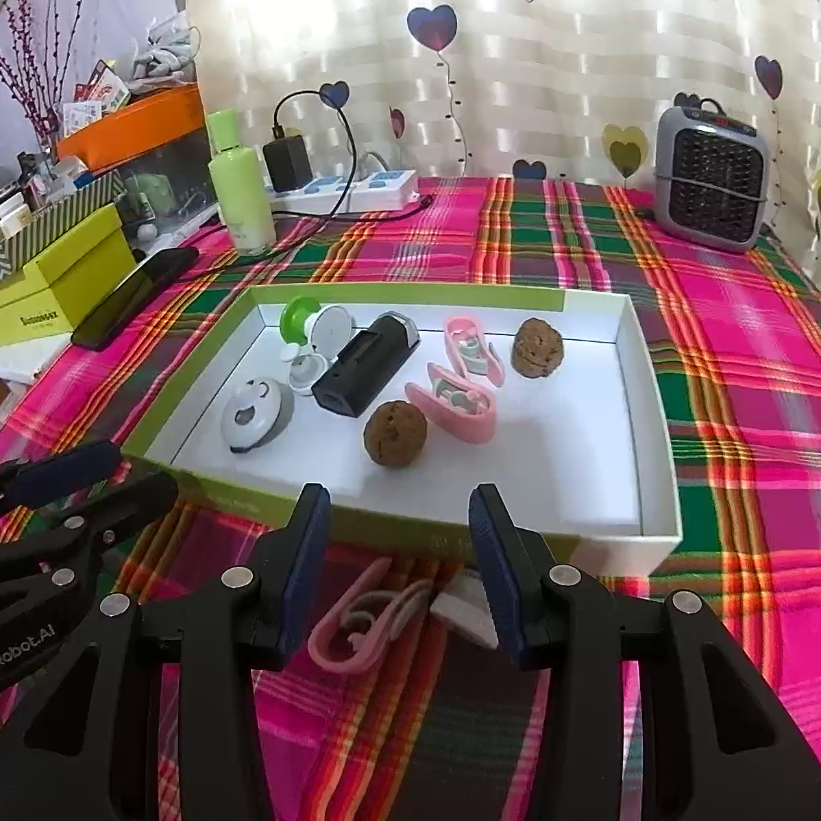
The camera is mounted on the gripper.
The longest side of the pink clip at <461, 408> is approximately 46 millimeters.
Side to side, the width of the pink clip at <461, 408> is about 26 millimeters.
Between the yellow-green box and the pink clip at <461, 408>, the object deeper in the scene is the yellow-green box.
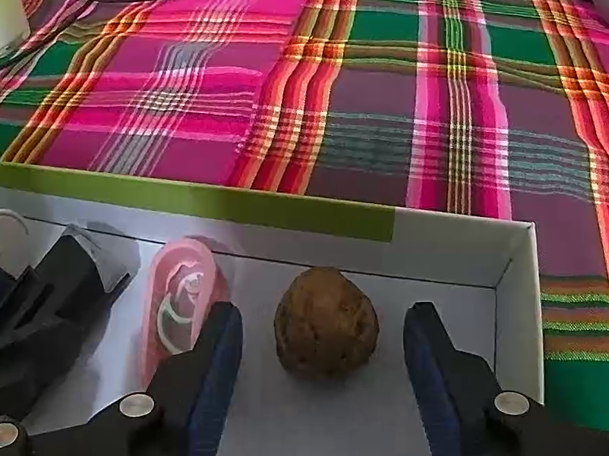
Side to side, the width of the brown wrinkled walnut is about 26 millimeters.
